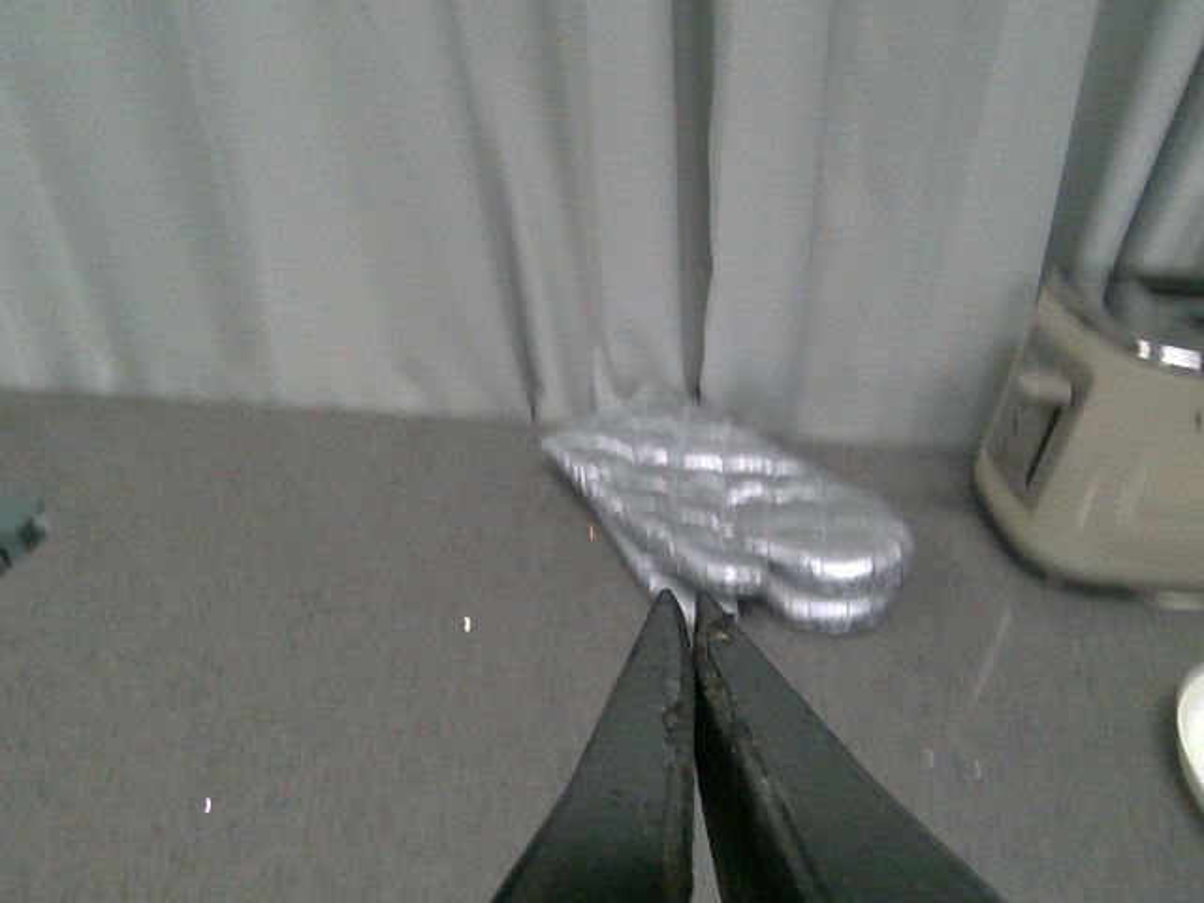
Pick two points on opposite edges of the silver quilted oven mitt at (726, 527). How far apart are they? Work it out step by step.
Real size ~ 27.8 cm
Edge pixels: (548, 436), (885, 610)
Size in pixels = sqrt((885 - 548)**2 + (610 - 436)**2) = 379 px
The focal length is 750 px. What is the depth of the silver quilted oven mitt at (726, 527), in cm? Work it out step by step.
Distance = focal length * real size / size in pixels = 750 * 27.8 / 379 = 55.0 cm
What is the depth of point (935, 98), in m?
0.519
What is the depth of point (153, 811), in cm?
36.8
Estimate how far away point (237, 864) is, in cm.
34.7
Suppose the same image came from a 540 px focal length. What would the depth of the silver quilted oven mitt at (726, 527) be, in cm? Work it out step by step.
Distance = focal length * real size / size in pixels = 540 * 27.8 / 379 = 39.6 cm
